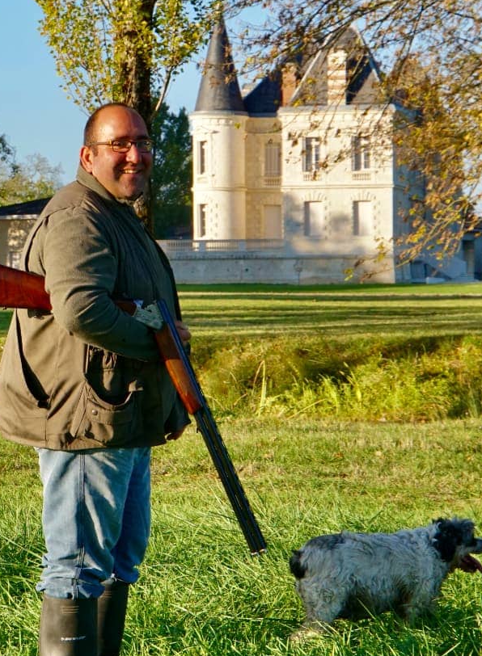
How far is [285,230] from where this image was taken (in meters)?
60.2

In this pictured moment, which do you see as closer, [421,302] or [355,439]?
[355,439]

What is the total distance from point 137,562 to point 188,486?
15.5 ft

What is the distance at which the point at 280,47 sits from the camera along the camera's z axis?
11214 millimetres

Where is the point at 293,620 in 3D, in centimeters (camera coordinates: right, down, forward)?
(24, 133, 492)

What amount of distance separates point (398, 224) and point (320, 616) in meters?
56.3

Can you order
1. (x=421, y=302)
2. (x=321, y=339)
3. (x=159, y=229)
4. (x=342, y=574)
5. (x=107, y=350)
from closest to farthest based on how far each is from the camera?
(x=107, y=350) → (x=342, y=574) → (x=321, y=339) → (x=421, y=302) → (x=159, y=229)

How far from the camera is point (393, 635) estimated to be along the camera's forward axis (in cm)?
466

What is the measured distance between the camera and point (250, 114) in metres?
63.8

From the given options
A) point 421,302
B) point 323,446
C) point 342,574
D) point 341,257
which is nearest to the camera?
point 342,574

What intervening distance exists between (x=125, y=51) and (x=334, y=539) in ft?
20.8

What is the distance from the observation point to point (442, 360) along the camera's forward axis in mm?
13848

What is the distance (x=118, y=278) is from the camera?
4.04 metres

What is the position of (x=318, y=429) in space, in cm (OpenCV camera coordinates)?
(83, 109, 1164)

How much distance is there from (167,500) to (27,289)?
4487mm

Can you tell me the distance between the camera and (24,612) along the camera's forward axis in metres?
5.04

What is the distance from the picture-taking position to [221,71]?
1178 cm

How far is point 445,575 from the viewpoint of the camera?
499 cm

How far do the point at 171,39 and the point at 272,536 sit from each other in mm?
5900

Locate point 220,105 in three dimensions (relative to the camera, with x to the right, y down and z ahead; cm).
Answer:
(-119, -1285, 6191)

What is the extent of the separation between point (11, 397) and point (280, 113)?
52197 mm

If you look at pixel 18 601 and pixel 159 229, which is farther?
pixel 159 229

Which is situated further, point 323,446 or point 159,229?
point 159,229
